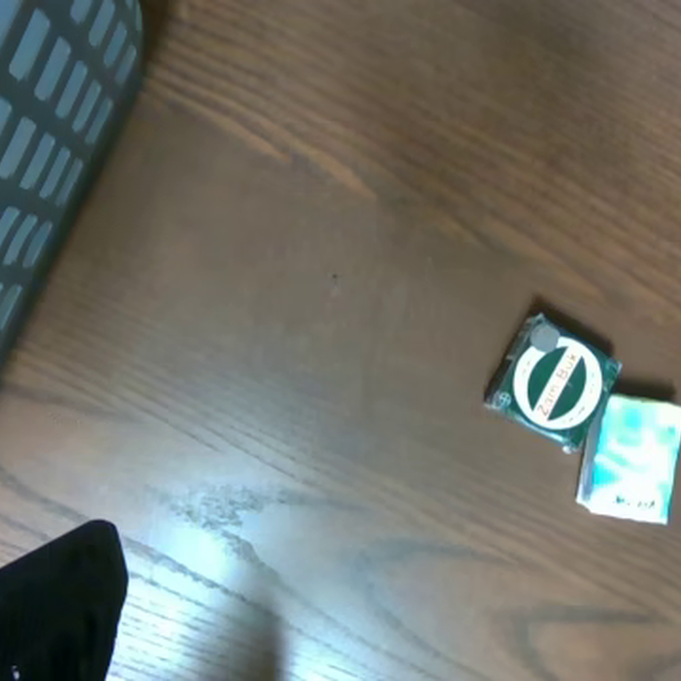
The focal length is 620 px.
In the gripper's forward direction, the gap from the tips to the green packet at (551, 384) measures 10.1 inches.
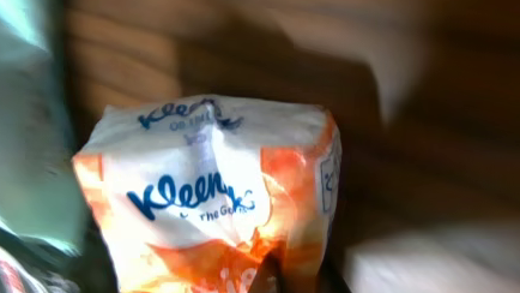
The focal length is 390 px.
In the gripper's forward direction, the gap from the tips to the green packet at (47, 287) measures 1.2 inches.
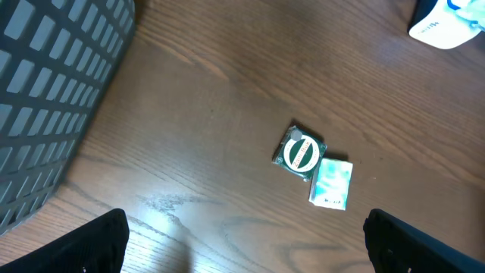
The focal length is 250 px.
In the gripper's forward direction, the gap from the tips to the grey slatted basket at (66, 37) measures 6.1 inches.
